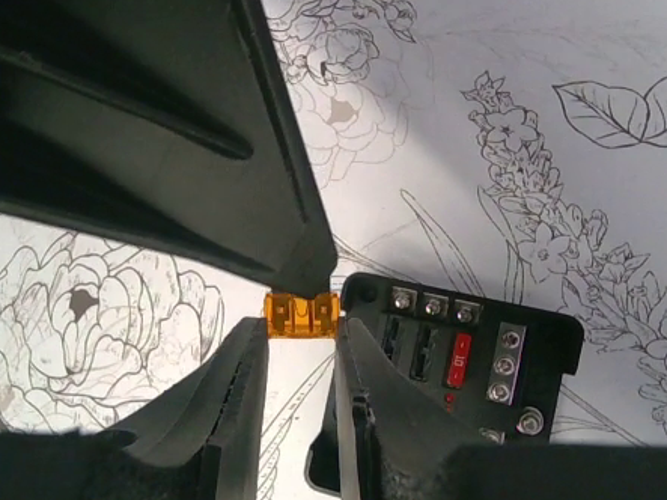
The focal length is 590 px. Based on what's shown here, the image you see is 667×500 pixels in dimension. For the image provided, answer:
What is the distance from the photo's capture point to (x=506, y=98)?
255 mm

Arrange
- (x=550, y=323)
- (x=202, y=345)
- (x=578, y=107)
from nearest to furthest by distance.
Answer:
(x=550, y=323)
(x=578, y=107)
(x=202, y=345)

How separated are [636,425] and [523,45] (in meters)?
0.162

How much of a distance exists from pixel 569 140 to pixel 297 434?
0.560 feet

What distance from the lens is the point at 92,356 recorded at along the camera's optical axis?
0.281 m

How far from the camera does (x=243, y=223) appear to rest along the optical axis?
0.121 m

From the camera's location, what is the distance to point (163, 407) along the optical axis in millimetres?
86

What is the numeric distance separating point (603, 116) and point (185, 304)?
199mm

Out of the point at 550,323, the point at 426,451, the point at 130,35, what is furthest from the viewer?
the point at 550,323

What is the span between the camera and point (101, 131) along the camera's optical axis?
0.105m

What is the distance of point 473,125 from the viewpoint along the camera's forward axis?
25.7cm

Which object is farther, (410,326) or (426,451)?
(410,326)

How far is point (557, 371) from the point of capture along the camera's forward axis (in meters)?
0.225

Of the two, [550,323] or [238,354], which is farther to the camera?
[550,323]

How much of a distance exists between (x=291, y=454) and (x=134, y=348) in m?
0.089

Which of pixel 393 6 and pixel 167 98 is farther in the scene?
pixel 393 6

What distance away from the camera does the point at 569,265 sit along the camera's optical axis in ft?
0.806

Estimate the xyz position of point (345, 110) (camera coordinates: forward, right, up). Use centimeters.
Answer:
(26.8, 0.5, 6.3)

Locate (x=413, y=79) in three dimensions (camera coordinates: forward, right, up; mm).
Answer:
(263, 35, 75)

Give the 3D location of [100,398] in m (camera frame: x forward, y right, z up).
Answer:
(0.278, -0.113, -0.072)

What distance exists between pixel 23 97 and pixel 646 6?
246 millimetres

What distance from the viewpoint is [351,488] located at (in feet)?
0.286

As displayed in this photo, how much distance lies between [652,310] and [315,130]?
159mm
